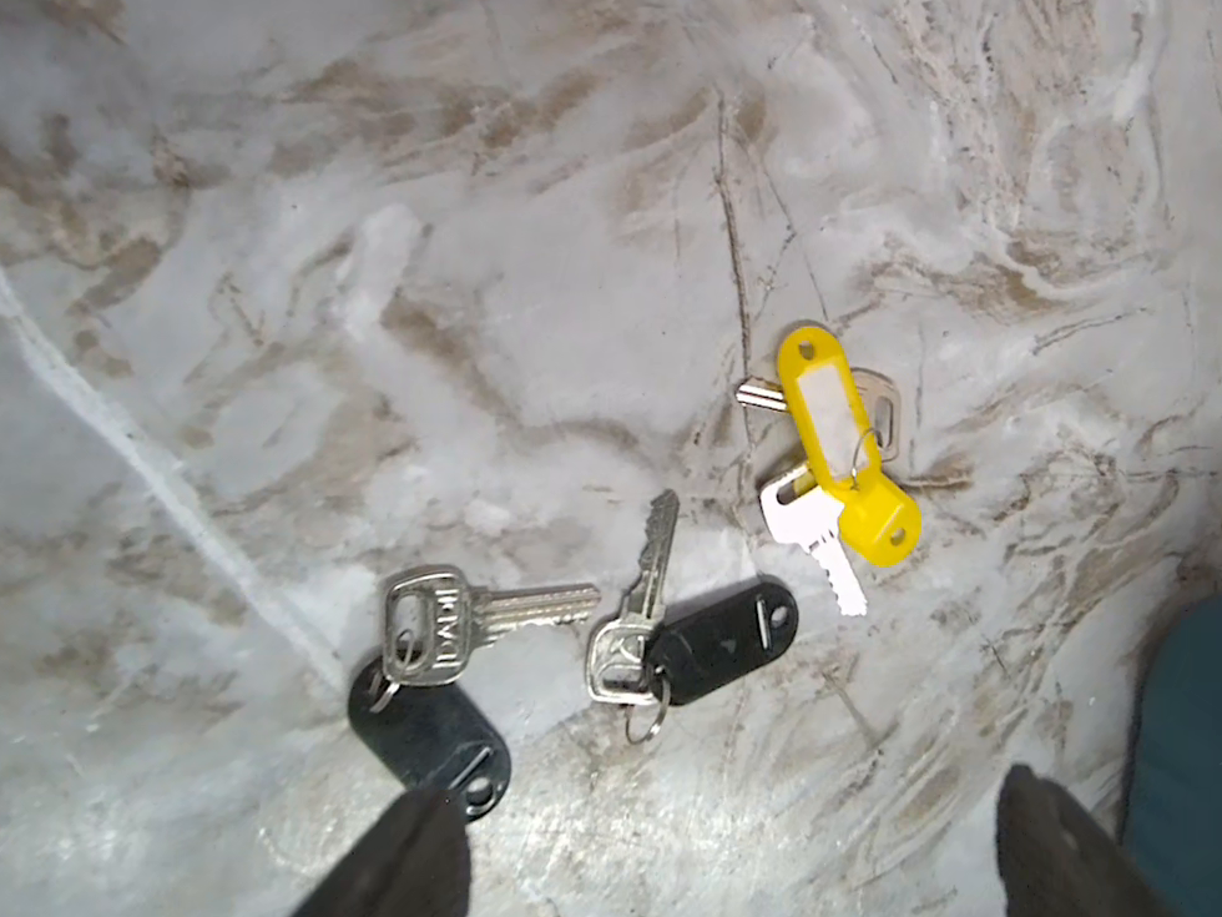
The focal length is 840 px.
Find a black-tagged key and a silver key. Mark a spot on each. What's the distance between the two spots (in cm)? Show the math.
Black-tagged key: pixel (429, 734), depth ≈ 20.5 cm
Silver key: pixel (445, 614), depth ≈ 20.5 cm
Offset across the image ≈ 2.7 cm
Depth offset = 20.5 − 20.5 = 0.0 cm
Total distance = √(offset across the image² + depth offset²) = √(2.7² + 0.0²) = 2.7 cm
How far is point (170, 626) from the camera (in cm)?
18.3
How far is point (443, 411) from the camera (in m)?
0.204
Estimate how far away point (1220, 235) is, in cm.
31.6
